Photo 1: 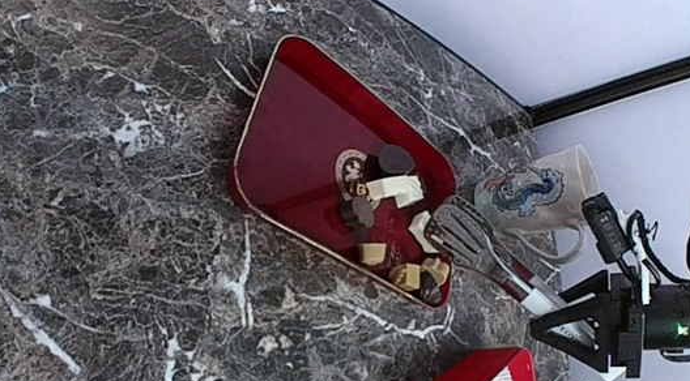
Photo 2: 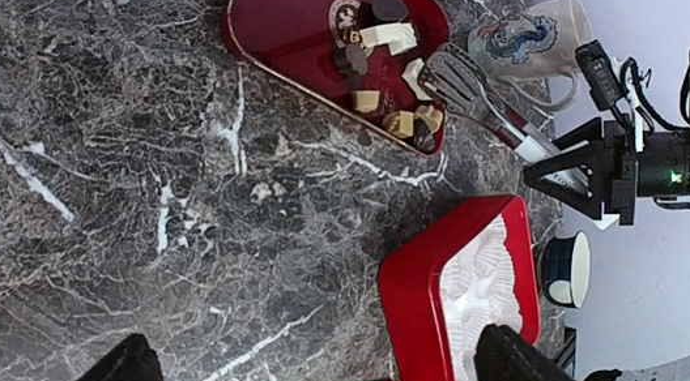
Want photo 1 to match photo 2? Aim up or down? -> down
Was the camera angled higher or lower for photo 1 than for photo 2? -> higher
